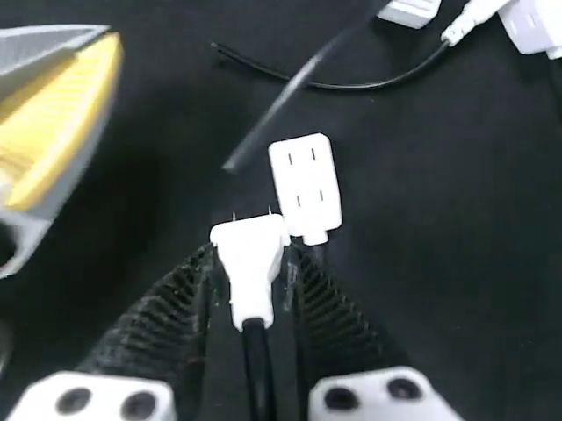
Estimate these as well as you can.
The picture puts the black tabletop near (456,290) at a depth of 0.234 m.
The longest measurement of the outlet socket is around 0.057 m.
Measured across, the outlet socket comes to 0.032 m.
Of the outlet socket and the white two-prong plug, the one with the larger depth is the outlet socket.
